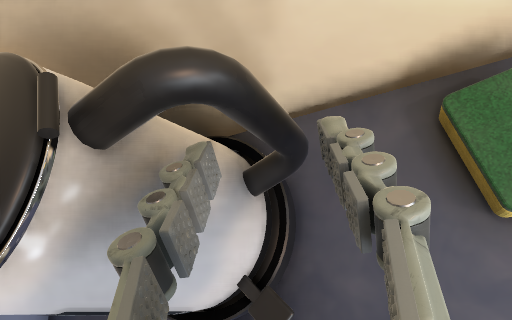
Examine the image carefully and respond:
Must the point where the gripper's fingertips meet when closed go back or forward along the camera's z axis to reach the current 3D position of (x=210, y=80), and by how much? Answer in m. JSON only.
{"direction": "back", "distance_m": 0.023}

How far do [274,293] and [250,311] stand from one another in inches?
0.93

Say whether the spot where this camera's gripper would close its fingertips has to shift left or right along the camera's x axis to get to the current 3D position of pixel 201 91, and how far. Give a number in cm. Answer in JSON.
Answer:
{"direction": "left", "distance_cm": 2.7}

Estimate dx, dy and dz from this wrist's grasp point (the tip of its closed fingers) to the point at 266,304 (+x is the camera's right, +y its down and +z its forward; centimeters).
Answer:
(0.3, 10.7, 8.9)

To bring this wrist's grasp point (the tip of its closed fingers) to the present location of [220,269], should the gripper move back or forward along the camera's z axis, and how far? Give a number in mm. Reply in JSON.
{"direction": "forward", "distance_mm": 73}

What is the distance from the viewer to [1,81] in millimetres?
133

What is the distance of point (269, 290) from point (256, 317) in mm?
22

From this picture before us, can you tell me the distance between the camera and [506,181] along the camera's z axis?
20.8cm

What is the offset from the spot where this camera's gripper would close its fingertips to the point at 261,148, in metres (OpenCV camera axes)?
(0.001, -0.015, 0.179)

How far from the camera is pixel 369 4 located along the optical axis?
0.206 meters

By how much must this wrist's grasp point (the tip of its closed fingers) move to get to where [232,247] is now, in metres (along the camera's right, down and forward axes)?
(-0.022, 0.060, 0.076)

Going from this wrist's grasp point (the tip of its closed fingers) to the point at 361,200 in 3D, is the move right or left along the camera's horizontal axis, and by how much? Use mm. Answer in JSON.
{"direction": "right", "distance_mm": 26}

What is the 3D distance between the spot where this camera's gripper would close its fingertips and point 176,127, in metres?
0.095

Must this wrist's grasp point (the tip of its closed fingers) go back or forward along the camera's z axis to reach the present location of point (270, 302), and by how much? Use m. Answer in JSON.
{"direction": "forward", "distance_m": 0.088}

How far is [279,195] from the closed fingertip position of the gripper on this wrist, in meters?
0.138

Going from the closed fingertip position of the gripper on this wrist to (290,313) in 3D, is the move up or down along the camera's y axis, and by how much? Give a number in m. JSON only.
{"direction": "down", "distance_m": 0.110}

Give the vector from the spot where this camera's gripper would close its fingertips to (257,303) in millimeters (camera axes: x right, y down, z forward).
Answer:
(-4, 108, 92)

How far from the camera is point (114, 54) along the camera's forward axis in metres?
0.229

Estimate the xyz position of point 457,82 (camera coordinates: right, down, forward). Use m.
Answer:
(0.173, -0.067, 0.269)

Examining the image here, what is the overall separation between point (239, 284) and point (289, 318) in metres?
0.047
